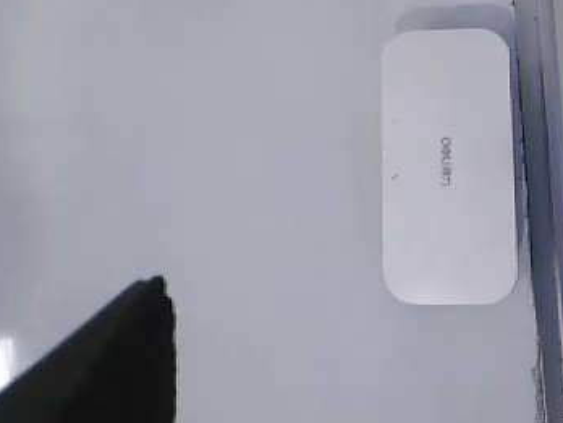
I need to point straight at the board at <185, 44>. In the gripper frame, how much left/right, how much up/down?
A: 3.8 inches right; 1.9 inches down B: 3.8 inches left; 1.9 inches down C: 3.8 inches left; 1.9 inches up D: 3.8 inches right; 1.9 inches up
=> B
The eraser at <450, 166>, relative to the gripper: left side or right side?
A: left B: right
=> B
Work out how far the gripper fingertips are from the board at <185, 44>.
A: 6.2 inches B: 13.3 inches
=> B
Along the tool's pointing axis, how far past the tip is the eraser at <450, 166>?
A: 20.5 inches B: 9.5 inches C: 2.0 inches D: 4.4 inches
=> B
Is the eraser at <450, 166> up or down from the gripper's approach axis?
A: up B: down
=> B
